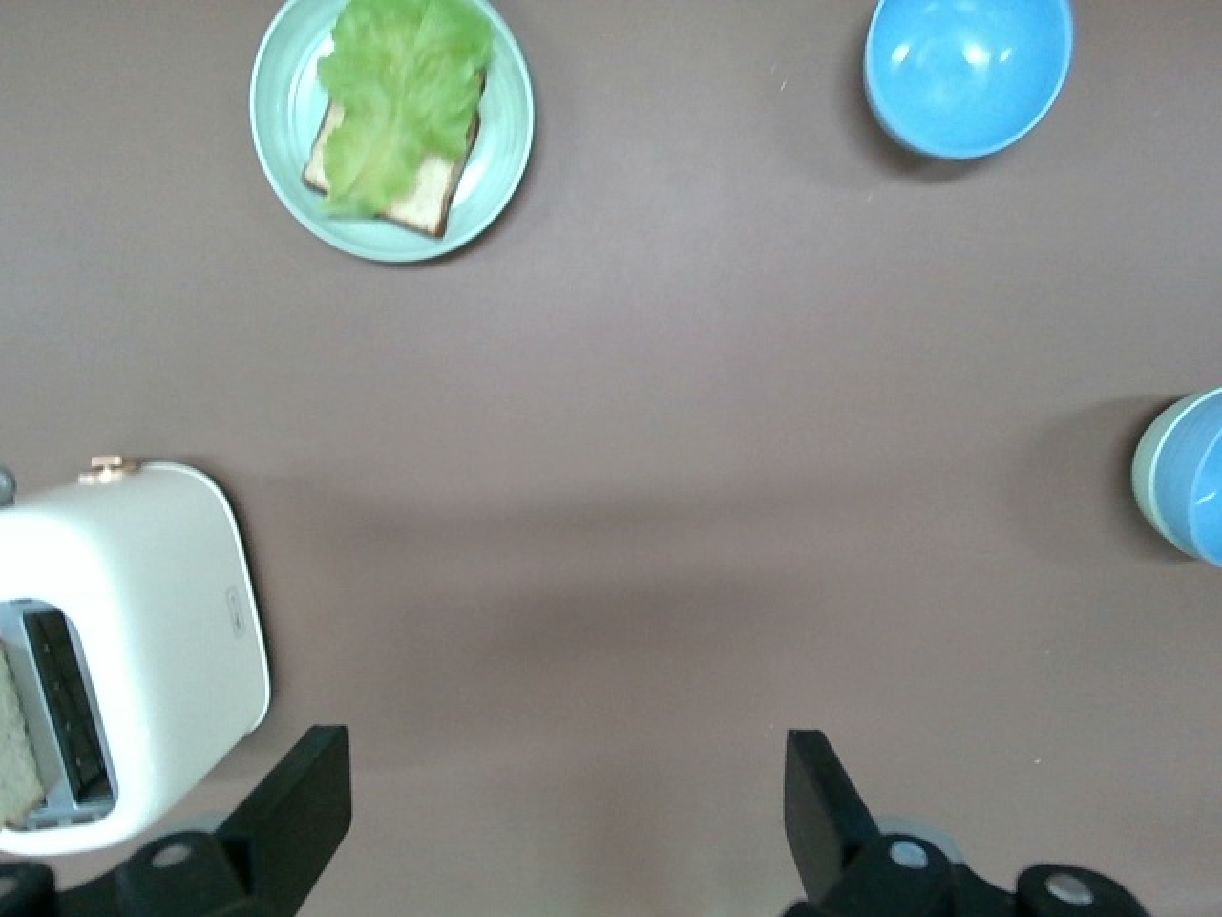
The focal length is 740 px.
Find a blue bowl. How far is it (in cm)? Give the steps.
Pixel: (1177, 463)
Endpoints: (1177, 402), (1177, 547)
Size in pixels = 547 − 402 = 145 px
Real size ≈ 10.7 cm
Distance = focal length × real size ÷ size in pixels = 740 × 10.7 ÷ 145 = 54.6 cm
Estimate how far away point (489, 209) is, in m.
0.54
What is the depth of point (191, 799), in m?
0.64
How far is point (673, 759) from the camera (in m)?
0.63
